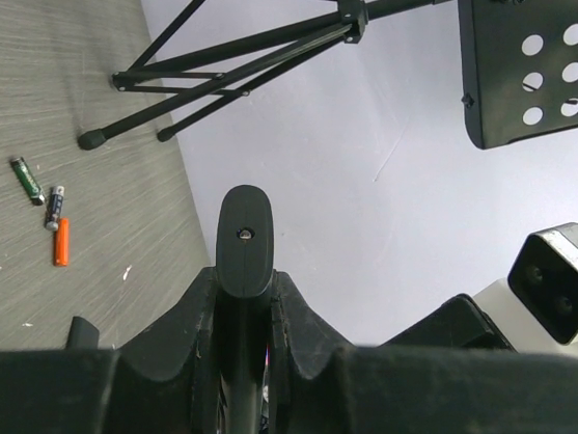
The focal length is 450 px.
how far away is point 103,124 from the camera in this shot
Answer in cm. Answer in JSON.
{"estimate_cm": 50.0}
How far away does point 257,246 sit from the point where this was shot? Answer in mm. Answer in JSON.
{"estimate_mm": 111}
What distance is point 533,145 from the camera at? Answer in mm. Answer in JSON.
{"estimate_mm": 748}
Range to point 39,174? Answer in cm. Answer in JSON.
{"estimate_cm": 37.7}
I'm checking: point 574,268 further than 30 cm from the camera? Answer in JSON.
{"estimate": false}
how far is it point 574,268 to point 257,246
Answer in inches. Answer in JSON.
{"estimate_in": 6.3}
